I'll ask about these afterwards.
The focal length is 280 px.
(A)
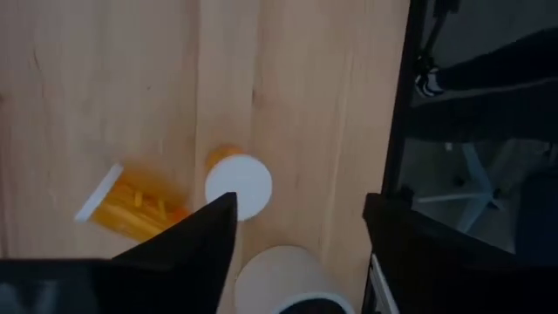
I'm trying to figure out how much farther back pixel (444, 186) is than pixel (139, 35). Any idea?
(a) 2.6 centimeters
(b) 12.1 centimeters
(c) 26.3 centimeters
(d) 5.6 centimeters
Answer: b
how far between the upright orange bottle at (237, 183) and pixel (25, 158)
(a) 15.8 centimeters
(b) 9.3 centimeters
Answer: a
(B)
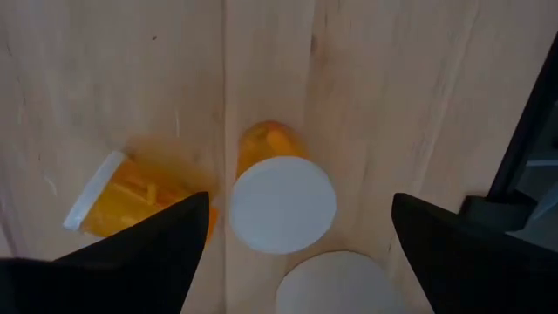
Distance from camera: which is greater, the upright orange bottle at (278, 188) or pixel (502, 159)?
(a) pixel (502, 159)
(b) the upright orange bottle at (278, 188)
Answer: a
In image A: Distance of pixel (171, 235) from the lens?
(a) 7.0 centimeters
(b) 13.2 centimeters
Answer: a
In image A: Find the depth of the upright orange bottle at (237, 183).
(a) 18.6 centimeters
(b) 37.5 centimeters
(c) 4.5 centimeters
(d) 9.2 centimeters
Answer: a
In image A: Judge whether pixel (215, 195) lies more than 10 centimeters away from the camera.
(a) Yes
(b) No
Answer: a
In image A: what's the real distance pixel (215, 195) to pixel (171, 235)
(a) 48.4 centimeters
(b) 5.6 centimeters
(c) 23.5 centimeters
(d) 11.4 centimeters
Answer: d
